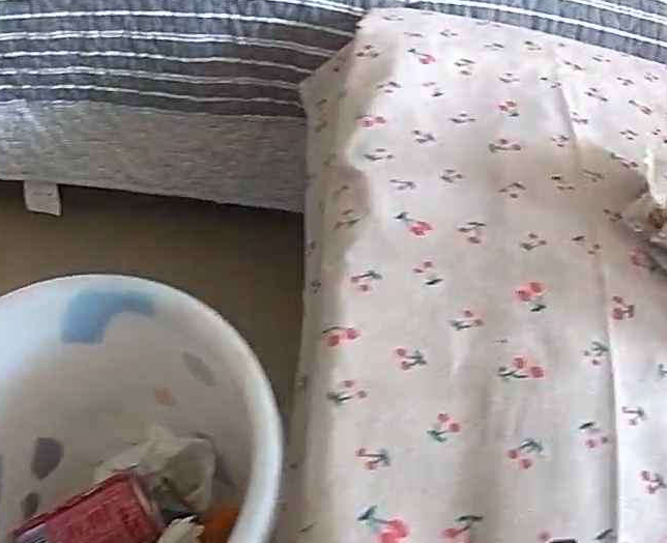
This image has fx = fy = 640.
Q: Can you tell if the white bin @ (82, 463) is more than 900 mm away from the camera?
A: No.
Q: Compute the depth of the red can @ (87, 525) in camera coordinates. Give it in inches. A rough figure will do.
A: I'd say 12 in.
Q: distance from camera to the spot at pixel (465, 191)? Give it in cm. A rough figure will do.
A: I'd estimate 33 cm.
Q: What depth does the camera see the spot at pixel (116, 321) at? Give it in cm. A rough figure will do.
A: Maybe 30 cm.
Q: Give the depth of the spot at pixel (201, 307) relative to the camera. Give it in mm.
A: The camera is 276 mm from the spot at pixel (201, 307).
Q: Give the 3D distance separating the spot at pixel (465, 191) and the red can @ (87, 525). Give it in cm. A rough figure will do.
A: I get 28 cm.
